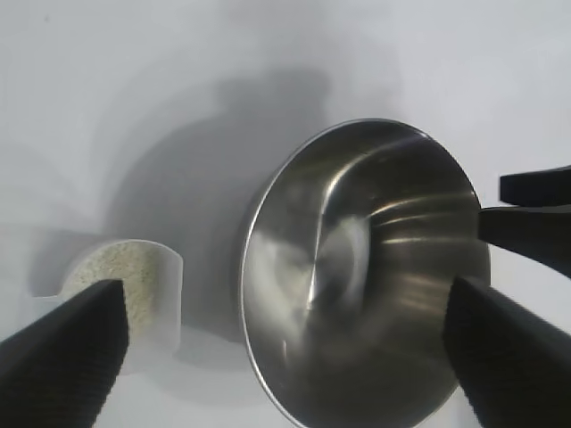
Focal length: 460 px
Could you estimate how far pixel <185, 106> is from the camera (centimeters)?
32.7
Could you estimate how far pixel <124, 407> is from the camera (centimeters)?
31.1
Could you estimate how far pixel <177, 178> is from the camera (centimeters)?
33.2
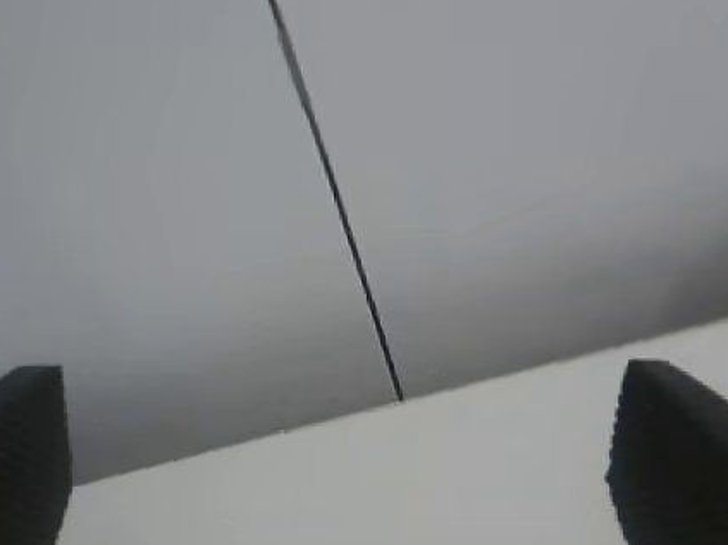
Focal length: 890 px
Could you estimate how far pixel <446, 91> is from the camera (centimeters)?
45.5
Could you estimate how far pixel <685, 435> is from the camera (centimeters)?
10.4
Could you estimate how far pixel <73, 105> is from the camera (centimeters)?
43.0
